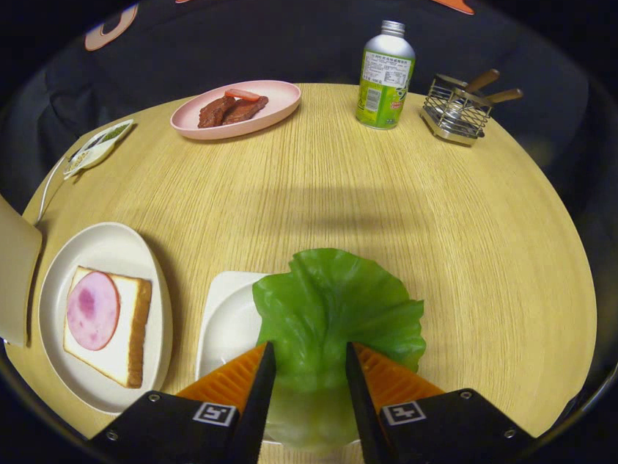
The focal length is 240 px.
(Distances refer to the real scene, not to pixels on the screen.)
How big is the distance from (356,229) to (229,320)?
13.4 centimetres

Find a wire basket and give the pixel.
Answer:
(458, 109)

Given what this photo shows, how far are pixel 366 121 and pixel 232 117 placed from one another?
0.610 ft

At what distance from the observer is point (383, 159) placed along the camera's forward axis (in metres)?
0.259

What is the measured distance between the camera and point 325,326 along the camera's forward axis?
0.139m

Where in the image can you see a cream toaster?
(4,263)

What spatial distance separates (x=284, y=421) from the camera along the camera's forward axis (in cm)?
10.2

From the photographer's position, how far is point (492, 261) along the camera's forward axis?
0.185m

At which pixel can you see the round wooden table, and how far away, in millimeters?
[422, 212], 216 millimeters

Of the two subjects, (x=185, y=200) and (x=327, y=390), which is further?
(x=185, y=200)

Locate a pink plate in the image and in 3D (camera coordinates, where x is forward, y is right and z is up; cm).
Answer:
[276,106], at (33.5, -5.3, 23.3)

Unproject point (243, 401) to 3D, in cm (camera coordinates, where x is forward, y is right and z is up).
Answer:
(7.3, -2.8, -8.0)

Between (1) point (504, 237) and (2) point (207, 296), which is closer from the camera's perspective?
(2) point (207, 296)

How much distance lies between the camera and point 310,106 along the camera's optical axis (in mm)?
340

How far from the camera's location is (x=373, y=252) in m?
0.192

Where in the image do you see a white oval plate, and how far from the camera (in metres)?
[107,245], 0.188 metres

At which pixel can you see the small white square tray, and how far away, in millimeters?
(228, 322), 158 millimeters

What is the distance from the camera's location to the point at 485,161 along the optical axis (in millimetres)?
273

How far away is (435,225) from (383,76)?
0.692ft

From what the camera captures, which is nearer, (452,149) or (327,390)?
(327,390)

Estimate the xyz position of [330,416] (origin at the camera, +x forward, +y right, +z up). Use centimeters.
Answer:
(10.2, 1.3, -12.5)

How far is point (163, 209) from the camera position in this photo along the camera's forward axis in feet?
0.738

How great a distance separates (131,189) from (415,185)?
1.133ft
